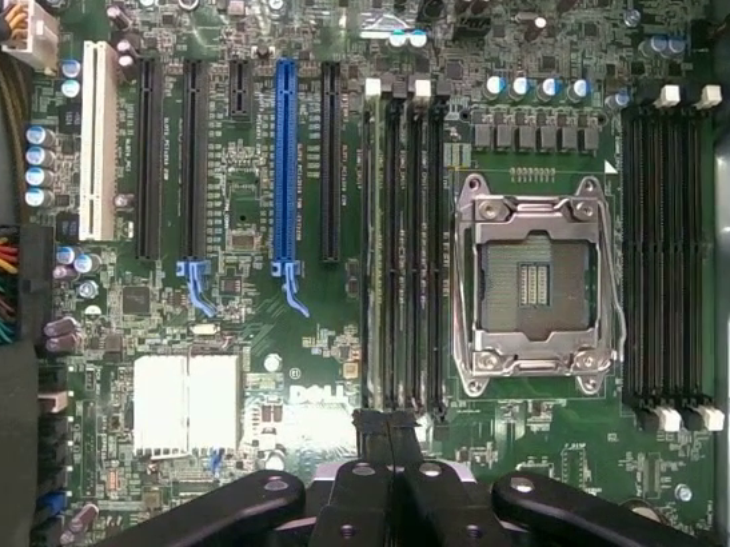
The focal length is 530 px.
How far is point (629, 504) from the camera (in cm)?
24.7
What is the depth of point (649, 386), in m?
0.245
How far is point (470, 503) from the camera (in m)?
0.094
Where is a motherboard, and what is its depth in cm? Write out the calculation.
Position in the image: (318, 194)
Opposite edges: (57, 258), (708, 245)
Span in pixels = √((708 − 57)² + (258 − 245)²) = 651 px
True span ≈ 30.2 cm
Distance from the camera = focal length × true span / span in pixels = 530 × 30.2 / 651 = 24.6 cm
